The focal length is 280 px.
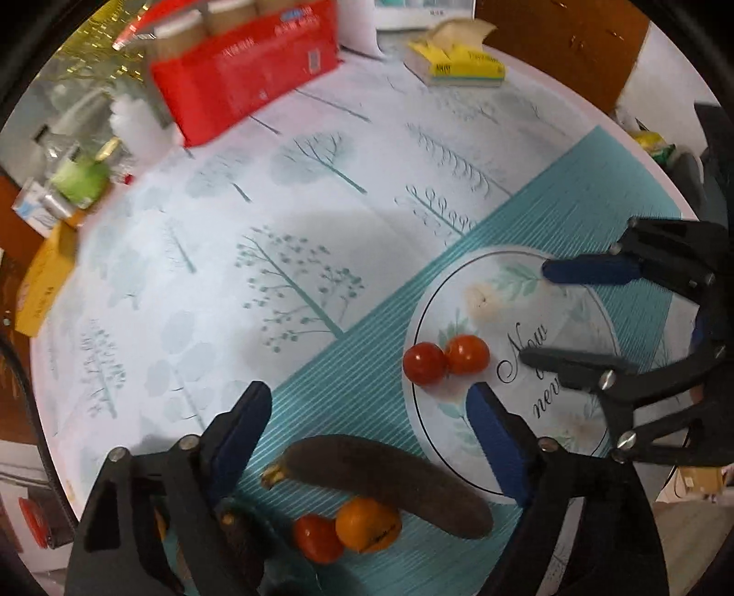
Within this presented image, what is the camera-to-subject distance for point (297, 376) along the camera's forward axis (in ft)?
0.607

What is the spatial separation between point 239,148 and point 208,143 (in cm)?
6.6

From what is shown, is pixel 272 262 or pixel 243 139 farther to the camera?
pixel 243 139

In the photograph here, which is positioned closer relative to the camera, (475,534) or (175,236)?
(475,534)

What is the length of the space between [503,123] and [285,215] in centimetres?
30.0

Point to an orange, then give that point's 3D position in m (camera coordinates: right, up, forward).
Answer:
(367, 525), at (0.001, -0.117, 0.121)

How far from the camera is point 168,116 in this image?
308 mm

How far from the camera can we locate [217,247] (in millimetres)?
225

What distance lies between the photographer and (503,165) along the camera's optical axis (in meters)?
0.245

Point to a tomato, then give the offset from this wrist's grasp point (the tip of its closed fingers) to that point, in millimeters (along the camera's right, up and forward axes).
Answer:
[317,539], offset (-28, -100, -6)

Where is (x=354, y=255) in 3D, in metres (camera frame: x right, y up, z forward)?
(-0.008, 0.043, 0.214)

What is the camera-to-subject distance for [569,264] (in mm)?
125

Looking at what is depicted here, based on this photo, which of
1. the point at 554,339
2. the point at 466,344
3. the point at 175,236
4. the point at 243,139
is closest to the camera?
the point at 466,344

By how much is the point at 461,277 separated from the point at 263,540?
0.767 ft

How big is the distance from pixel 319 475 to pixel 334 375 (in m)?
0.068

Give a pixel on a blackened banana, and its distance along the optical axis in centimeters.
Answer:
(389, 486), 13.3 centimeters

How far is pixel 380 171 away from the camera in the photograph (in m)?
0.244

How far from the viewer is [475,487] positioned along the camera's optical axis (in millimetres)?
153

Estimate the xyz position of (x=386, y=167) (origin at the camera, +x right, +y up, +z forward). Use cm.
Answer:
(2.0, 13.8, 24.5)

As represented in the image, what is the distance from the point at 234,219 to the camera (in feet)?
0.768
